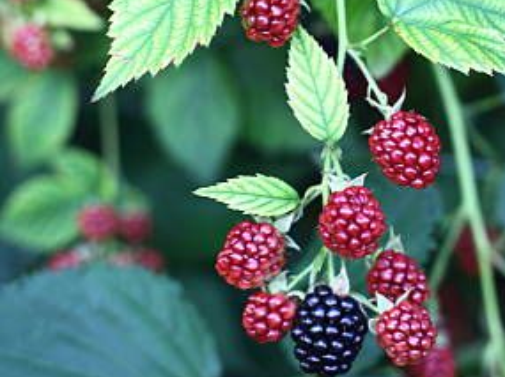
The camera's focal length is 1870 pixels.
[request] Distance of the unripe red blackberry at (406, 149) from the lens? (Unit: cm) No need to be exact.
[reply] ~42 cm
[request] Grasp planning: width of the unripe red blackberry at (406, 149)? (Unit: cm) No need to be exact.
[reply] ~2 cm
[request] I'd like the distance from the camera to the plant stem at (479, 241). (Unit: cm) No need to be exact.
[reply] ~52 cm
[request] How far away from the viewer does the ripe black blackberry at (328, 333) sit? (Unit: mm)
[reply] ~424 mm
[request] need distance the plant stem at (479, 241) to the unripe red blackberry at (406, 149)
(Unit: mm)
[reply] ~107 mm
